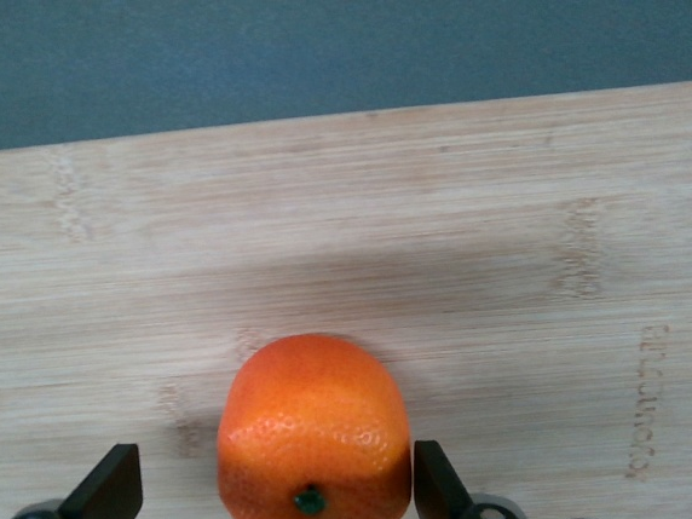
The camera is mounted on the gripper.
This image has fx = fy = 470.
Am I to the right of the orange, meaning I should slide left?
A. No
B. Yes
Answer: A
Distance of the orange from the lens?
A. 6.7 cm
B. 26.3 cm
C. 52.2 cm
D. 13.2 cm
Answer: D
